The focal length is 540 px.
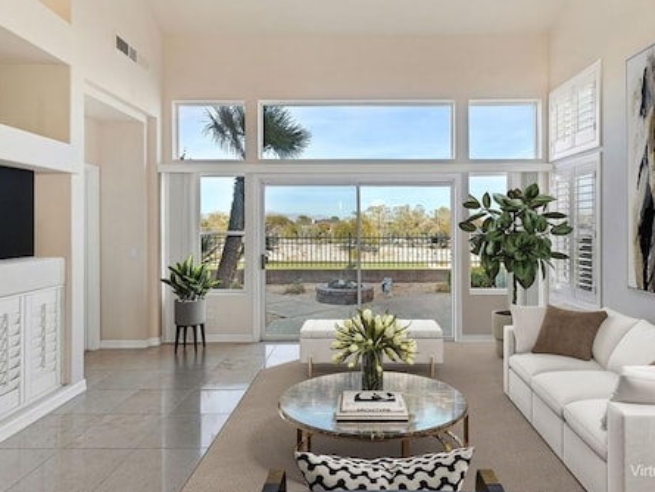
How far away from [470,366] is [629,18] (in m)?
3.80

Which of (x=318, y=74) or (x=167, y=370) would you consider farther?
(x=318, y=74)

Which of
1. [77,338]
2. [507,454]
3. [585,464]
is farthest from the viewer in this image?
[77,338]

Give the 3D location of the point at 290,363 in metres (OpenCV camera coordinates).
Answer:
(-0.41, 1.33, 6.24)

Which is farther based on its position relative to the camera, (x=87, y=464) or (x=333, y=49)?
(x=333, y=49)

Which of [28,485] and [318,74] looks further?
[318,74]

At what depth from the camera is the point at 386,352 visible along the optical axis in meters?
3.70

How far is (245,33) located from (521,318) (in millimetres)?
5053

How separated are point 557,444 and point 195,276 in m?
4.69

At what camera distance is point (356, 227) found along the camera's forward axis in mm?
7341

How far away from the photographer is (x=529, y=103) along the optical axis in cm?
719

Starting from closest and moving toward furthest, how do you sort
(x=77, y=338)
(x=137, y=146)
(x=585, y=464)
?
(x=585, y=464) → (x=77, y=338) → (x=137, y=146)

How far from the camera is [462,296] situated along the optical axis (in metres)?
7.25

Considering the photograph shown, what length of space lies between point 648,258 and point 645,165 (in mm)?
795

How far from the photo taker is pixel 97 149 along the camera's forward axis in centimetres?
702

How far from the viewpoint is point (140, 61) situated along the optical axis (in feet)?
21.5

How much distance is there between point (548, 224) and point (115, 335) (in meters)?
5.47

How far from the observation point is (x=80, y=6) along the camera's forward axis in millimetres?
5121

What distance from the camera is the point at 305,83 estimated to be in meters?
7.20

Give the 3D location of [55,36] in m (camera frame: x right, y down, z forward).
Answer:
(-2.31, -1.79, 4.65)

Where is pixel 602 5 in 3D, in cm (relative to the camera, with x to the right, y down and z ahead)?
(284, -248, 539)

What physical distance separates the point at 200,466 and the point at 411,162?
4.83 meters

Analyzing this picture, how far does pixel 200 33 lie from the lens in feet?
23.6
